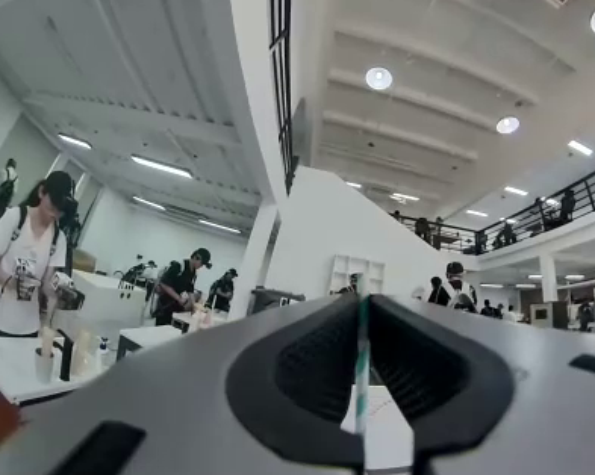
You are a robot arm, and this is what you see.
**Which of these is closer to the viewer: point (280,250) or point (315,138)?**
Comparing how far point (280,250) and point (315,138) are from the camera, the nearer is point (280,250).

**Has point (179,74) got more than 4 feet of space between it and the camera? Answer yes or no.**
yes

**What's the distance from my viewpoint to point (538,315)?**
Point (538,315) has a depth from the camera of 7.3 feet.

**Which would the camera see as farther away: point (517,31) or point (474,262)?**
For point (517,31) versus point (474,262), the deeper object is point (474,262).

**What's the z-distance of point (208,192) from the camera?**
The scene depth at point (208,192) is 16.1 feet.

